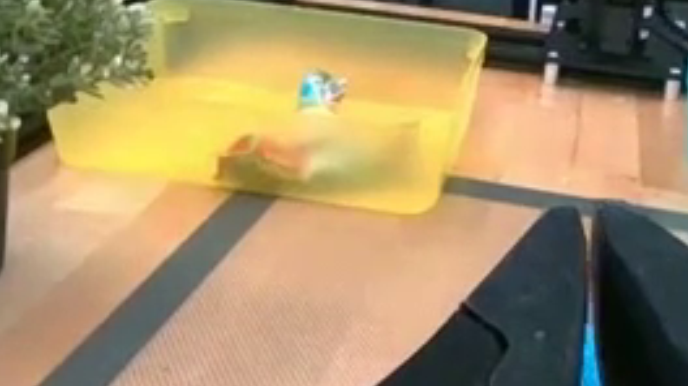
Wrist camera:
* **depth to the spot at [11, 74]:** 13.5 in
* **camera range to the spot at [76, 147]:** 21.1 in
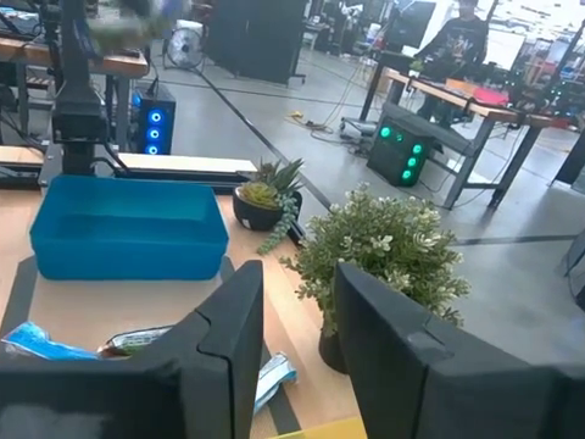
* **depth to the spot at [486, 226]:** 139.7 in
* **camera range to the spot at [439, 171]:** 164.0 in
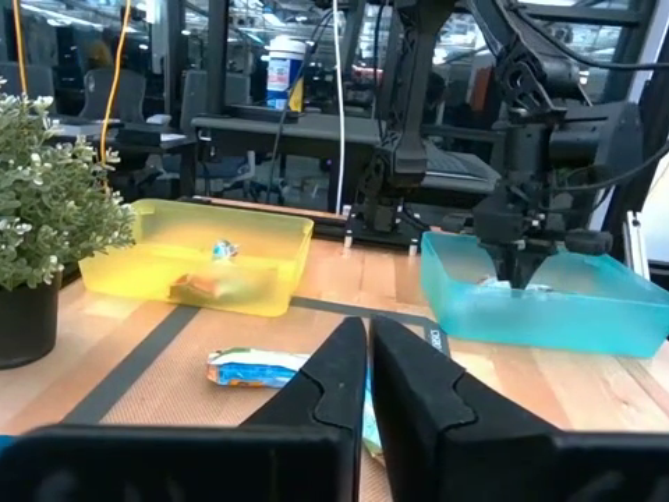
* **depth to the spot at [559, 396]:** 16.2 in
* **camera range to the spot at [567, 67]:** 19.7 in
